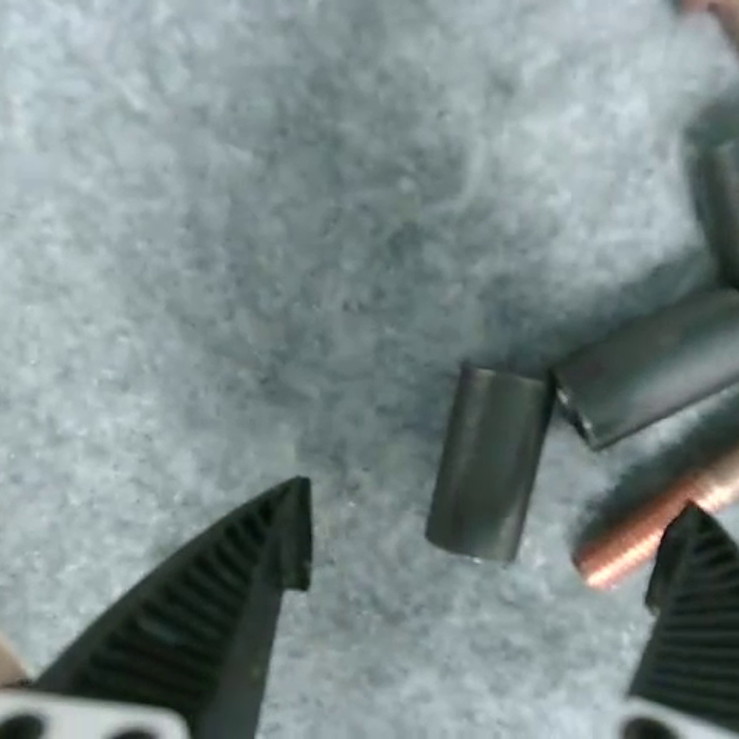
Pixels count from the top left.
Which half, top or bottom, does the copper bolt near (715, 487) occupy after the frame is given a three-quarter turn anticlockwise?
Bottom.
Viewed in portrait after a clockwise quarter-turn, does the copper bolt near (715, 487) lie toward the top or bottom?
Bottom.
